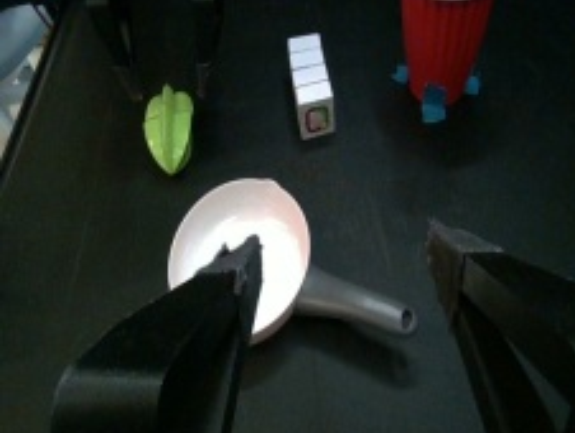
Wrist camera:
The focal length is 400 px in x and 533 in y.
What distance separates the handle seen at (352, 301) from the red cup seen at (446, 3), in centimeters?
20.7 centimeters
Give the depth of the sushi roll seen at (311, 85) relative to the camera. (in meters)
0.407 meters
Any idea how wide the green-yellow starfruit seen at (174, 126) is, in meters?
0.049 meters
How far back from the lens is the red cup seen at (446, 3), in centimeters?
34.2 centimeters
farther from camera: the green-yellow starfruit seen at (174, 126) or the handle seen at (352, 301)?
the green-yellow starfruit
